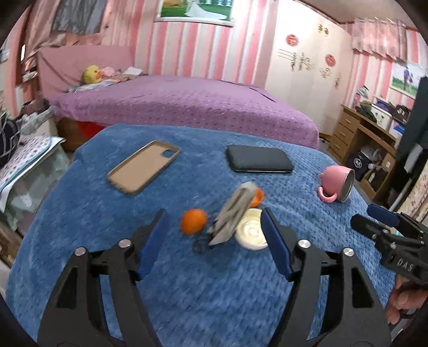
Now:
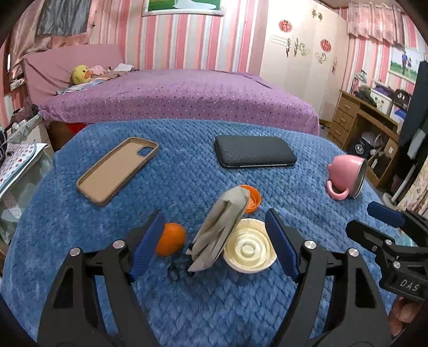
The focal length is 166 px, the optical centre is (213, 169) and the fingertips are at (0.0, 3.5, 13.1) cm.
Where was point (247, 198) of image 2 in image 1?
[256, 191]
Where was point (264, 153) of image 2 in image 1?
[267, 161]
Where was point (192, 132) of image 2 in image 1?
[207, 140]
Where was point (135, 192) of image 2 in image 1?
[163, 185]
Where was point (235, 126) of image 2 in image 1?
[243, 138]
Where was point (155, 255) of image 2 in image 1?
[181, 233]
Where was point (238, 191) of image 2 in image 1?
[250, 184]
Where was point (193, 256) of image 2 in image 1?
[214, 232]
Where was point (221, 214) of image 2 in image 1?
[238, 199]
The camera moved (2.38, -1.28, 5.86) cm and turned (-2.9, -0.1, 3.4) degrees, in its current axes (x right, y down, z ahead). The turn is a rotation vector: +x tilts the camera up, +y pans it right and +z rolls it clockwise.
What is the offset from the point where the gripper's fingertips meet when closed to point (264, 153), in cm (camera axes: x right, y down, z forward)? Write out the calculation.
In image 1: (267, 161)
Lens distortion: small
Corrected for the turn = (267, 161) rotated by (2.9, 0.1, -3.4) degrees = (267, 149)
Parallax in y = 149 − 153 = -4 px, too small to triangulate
Estimated depth ≈ 29.0 cm
Right of the camera ≈ 9.2 cm
Down from the camera ≈ -3.0 cm
Offset = (right, down, depth) − fingertips = (9.2, -3.0, 29.0) − (0.0, 3.5, 13.1) = (9.2, -6.5, 15.9) cm
Between the fingers? no
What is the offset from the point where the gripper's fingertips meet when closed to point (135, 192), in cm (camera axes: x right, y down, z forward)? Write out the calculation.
In image 1: (163, 185)
Lens distortion: too large to triangulate
Estimated depth ≈ 20.4 cm
Right of the camera ≈ -10.6 cm
Down from the camera ≈ 3.1 cm
Offset = (right, down, depth) − fingertips = (-10.6, 3.1, 20.4) − (0.0, 3.5, 13.1) = (-10.6, -0.4, 7.3) cm
Between the fingers? no
